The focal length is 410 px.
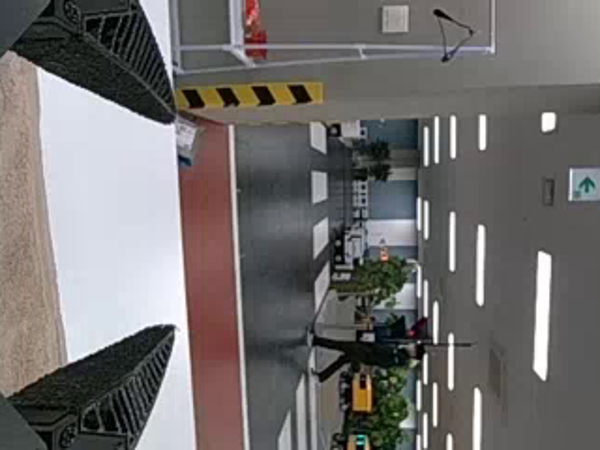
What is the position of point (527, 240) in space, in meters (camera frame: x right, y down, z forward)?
(2.534, 0.179, 4.295)

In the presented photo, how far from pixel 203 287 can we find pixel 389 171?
7883 millimetres

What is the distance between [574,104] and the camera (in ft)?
7.18

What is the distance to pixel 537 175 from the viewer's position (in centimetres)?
399.8

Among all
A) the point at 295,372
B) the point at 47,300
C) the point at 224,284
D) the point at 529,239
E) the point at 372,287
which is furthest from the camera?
the point at 372,287

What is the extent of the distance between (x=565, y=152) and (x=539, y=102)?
5.098 feet

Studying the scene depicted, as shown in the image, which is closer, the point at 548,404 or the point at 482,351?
the point at 548,404

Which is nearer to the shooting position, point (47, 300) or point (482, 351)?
point (47, 300)

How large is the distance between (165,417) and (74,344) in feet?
0.65

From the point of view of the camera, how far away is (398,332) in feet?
22.72

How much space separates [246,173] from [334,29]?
1.83 meters

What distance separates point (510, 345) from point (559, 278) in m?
1.74

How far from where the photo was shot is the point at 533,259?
413.8 cm

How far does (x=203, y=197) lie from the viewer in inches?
110.54

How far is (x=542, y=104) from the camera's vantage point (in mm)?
2197

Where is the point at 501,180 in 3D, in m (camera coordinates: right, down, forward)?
(2.696, -0.589, 5.199)

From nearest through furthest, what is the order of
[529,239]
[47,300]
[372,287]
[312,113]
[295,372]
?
1. [47,300]
2. [312,113]
3. [529,239]
4. [295,372]
5. [372,287]

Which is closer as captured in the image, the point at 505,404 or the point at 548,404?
the point at 548,404

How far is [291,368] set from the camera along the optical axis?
514.2cm

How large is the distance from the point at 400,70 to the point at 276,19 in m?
0.67

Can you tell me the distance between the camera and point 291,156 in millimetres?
5417

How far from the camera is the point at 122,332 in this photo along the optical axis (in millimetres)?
447

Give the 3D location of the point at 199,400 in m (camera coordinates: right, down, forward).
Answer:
(-0.662, 1.171, 2.770)
